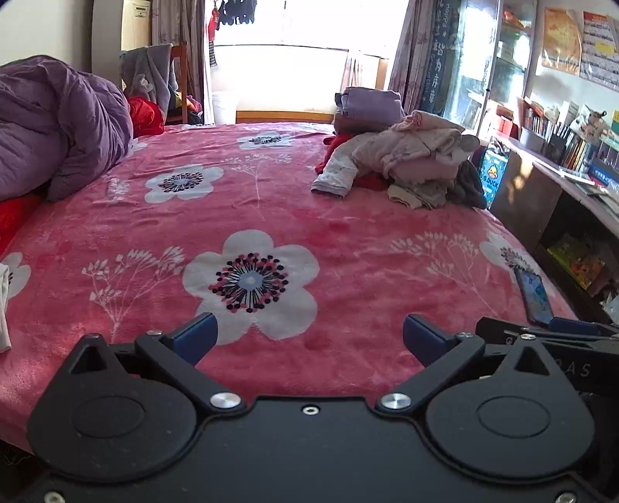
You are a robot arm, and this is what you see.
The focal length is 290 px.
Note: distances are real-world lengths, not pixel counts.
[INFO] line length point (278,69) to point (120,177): 3.04 m
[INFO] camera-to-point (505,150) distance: 1.31 m
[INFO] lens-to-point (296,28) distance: 2.70 m
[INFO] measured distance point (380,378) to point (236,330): 0.19 m
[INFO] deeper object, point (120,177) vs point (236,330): Point (120,177)
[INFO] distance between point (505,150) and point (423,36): 1.19 m
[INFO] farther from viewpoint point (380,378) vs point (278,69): Point (278,69)
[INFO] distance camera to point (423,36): 1.67 m
